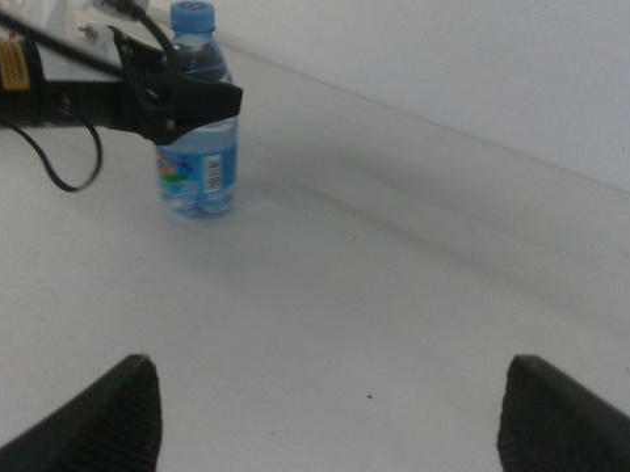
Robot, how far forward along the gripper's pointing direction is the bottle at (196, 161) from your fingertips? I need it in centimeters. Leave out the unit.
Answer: 36.3
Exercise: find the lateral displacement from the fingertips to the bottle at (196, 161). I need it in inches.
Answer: left: 3.7
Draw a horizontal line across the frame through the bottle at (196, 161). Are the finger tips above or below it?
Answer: below
